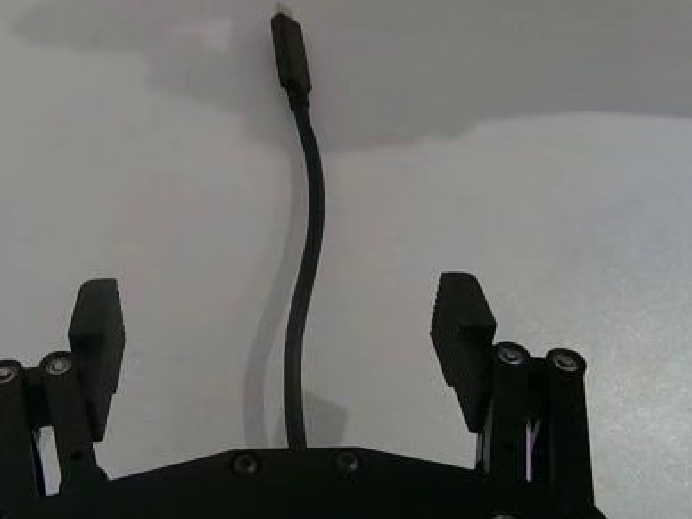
Find the distance between the spot at pixel (484,371) and the camera. (in metres) Just the number. 0.159
Estimate, in the real 3D scene, the distance from the spot at pixel (218,34) to the black plug seen at (293,52). (in metres) Just the number. 0.034
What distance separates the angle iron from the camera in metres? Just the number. No angle iron in this image
